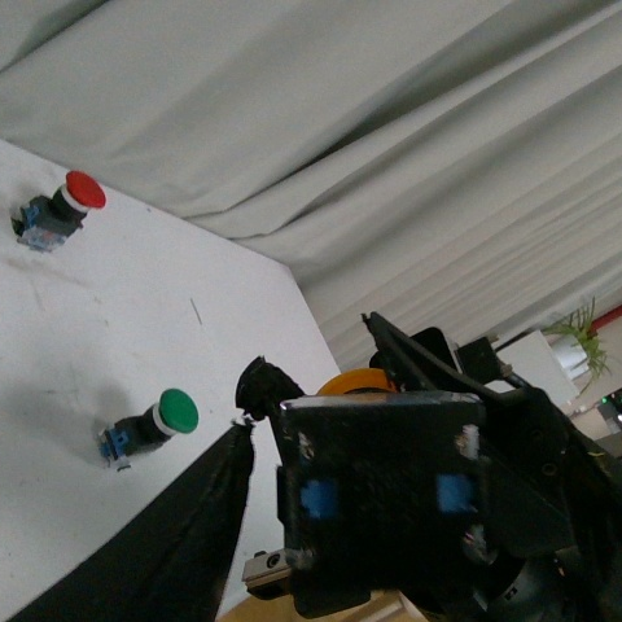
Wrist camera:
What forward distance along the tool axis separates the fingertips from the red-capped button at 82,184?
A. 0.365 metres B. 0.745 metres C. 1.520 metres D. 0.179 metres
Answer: A.
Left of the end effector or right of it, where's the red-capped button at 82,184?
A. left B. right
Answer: A.
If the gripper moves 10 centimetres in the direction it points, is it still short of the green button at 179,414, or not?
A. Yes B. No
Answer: A.
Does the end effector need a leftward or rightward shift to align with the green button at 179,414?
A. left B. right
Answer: A.
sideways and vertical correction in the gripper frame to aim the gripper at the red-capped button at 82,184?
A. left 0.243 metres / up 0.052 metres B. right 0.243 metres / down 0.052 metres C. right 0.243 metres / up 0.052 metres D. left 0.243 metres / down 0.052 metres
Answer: D.
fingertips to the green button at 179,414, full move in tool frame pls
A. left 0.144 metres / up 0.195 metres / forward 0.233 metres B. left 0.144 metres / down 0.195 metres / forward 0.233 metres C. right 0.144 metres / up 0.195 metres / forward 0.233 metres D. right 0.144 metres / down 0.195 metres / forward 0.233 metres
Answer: B.
